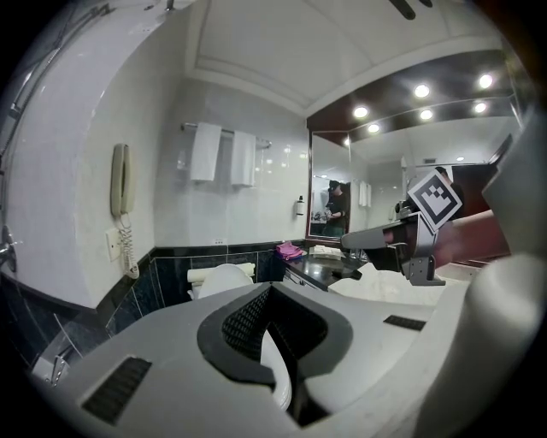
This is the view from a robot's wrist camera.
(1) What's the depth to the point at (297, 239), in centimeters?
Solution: About 112.1 cm from the camera.
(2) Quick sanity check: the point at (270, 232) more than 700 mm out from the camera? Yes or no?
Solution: yes
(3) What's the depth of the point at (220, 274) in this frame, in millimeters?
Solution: That's 633 mm.
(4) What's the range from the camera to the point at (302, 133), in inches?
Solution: About 42.6 in from the camera.
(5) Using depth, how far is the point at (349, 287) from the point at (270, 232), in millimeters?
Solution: approx 639 mm
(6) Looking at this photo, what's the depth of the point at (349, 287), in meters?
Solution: It's 0.518 m away.
